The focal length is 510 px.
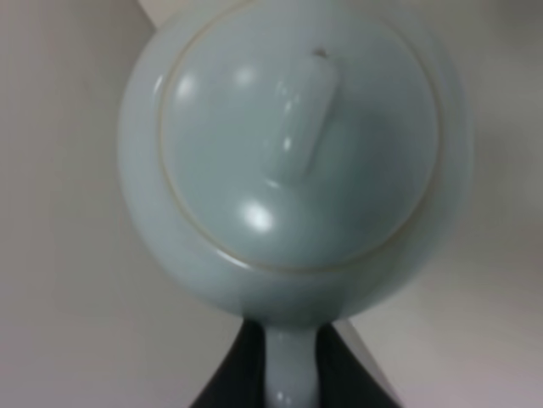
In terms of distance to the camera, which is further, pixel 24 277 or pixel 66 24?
pixel 66 24

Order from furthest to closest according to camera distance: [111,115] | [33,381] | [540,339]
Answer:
1. [111,115]
2. [33,381]
3. [540,339]

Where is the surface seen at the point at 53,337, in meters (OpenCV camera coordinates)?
(-0.105, 0.065, 0.252)

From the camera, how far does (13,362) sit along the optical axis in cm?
24.4

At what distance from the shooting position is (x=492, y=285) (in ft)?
0.69

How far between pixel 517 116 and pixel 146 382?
208 millimetres

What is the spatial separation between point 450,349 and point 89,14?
0.26m

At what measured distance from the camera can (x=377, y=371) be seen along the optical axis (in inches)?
12.27

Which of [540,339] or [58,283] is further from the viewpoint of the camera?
[58,283]

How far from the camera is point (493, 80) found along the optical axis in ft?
0.55

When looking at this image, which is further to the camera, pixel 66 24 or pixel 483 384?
pixel 66 24

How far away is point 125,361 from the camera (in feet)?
0.86

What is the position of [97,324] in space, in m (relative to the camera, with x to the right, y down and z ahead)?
(-0.087, 0.061, 0.260)

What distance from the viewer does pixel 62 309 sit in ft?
0.83

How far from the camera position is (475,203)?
0.646ft

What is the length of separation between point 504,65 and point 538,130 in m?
0.02

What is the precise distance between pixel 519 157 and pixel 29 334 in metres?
0.23

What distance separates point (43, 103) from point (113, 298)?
0.11 meters

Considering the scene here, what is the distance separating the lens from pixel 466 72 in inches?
6.75

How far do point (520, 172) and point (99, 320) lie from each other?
0.20m

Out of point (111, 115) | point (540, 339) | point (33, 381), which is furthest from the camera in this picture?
point (111, 115)

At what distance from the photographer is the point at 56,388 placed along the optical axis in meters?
0.25

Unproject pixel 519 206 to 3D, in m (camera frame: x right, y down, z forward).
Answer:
(0.088, 0.002, 0.185)
